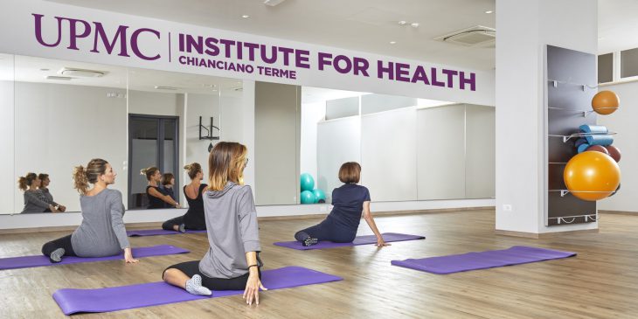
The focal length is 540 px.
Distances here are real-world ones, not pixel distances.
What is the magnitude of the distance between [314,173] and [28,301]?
6748 millimetres

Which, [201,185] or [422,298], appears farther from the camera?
[201,185]

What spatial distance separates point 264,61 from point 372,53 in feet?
7.39

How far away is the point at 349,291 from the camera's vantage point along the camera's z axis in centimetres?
328

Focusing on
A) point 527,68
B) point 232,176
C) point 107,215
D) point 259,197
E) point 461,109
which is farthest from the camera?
point 461,109

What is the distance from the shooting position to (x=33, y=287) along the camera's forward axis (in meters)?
3.40

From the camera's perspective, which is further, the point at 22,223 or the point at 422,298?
the point at 22,223

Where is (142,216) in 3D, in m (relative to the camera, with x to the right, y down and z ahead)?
(-2.44, 0.79, 7.44)

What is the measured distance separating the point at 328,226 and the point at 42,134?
3.99 metres

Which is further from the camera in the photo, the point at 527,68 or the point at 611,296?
the point at 527,68

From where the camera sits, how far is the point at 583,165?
532 centimetres

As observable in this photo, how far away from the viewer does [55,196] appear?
6.82 meters

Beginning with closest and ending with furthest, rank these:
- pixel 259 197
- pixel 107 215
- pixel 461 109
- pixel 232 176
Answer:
pixel 232 176
pixel 107 215
pixel 259 197
pixel 461 109

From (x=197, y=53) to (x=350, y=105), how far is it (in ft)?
10.4

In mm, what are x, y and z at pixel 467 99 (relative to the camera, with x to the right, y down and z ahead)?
(3039, -1237, 11039)

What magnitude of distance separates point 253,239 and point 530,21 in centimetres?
494

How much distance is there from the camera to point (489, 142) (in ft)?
37.4

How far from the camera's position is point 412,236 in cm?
615

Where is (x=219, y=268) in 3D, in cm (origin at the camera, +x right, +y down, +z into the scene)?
(-56, 62, 304)

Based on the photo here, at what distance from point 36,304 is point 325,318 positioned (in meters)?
1.60

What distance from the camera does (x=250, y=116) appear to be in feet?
27.5

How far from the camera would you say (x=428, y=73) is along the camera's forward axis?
34.4ft

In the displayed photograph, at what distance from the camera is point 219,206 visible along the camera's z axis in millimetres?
2959
